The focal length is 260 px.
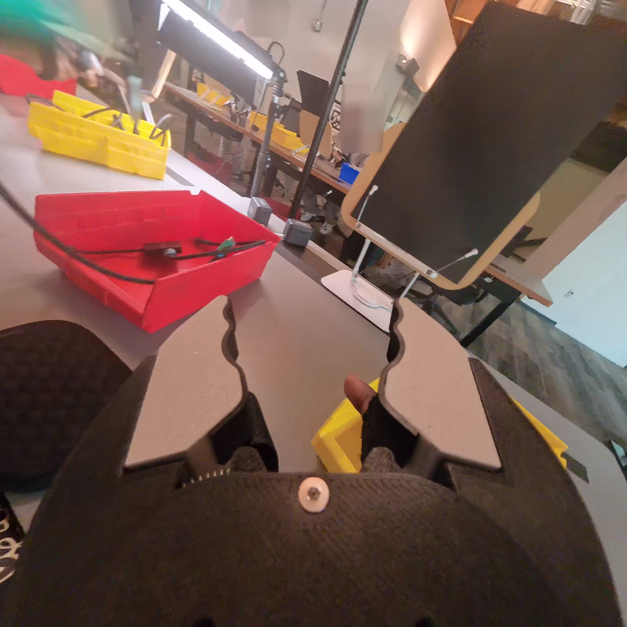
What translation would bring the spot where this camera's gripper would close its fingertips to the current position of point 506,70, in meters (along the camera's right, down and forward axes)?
(0.352, -0.434, 0.333)

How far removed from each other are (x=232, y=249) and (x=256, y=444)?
329 mm

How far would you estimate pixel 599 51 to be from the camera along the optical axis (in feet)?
1.40

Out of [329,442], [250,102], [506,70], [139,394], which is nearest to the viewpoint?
[139,394]

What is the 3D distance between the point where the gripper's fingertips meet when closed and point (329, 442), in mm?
213

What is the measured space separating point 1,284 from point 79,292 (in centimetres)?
7.8

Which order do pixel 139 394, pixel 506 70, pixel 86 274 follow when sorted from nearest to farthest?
pixel 139 394 < pixel 86 274 < pixel 506 70

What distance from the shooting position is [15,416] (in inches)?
9.20

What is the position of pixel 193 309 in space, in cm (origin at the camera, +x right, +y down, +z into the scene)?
(-19.3, -0.6, 42.3)

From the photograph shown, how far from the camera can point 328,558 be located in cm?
4.2

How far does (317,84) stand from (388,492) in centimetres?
225.2

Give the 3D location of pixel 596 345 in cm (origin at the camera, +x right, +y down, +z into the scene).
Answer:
(396.1, 45.5, 368.7)

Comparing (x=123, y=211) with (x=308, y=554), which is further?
(x=123, y=211)

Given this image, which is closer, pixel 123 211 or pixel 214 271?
pixel 214 271

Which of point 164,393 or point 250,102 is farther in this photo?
point 250,102

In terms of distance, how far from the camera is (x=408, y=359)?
0.09 metres

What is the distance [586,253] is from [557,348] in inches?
54.11

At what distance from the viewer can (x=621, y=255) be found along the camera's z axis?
328.2 centimetres

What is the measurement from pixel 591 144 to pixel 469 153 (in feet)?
22.34

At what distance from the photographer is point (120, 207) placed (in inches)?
17.17

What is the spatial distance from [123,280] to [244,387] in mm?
435

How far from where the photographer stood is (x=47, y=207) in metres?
0.35

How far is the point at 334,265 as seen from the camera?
30.81 inches

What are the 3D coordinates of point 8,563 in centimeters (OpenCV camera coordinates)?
(-21.6, 17.7, 18.6)

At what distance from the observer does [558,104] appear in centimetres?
45.0

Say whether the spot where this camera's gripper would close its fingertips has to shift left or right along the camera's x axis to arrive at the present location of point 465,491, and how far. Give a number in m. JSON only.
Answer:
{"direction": "right", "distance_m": 0.032}

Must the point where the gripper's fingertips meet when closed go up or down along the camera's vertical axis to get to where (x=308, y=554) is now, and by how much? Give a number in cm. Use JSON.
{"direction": "down", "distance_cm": 4.7}
